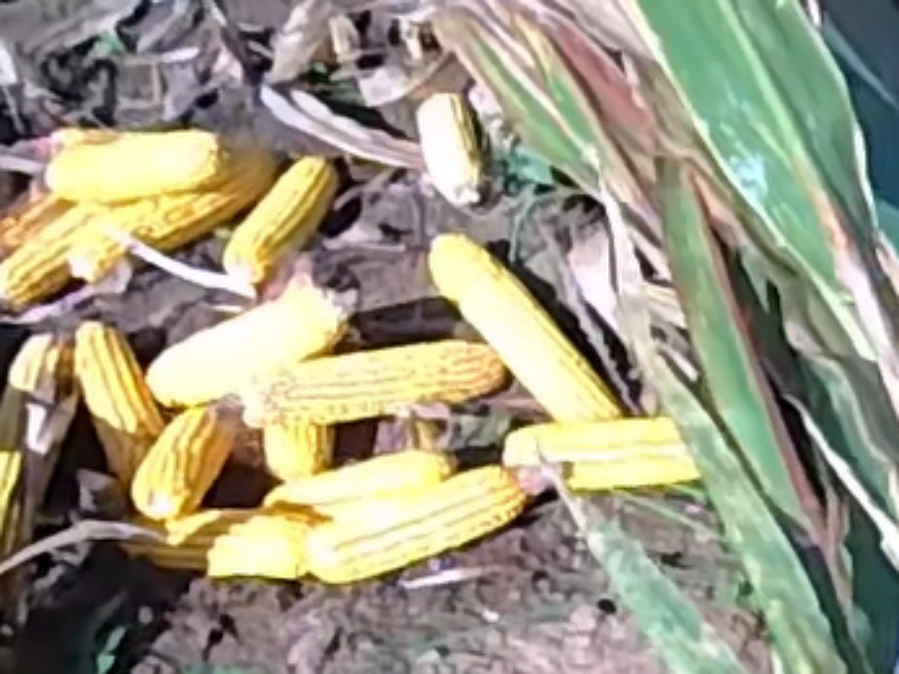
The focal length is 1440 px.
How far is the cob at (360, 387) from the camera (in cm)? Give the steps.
Edges: (244, 402), (505, 366)
Physical size ~ 20.2 cm
Size in the image = sqrt((505 - 244)**2 + (402 - 366)**2) = 263 px
Distance = focal length * physical size / size in the image = 1440 * 20.2 / 263 = 110.6 cm
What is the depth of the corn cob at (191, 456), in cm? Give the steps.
Edges: (220, 403), (147, 522)
Physical size ~ 10.3 cm
Size in the image = sqrt((220 - 147)**2 + (522 - 403)**2) = 140 px
Distance = focal length * physical size / size in the image = 1440 * 10.3 / 140 = 105.9 cm
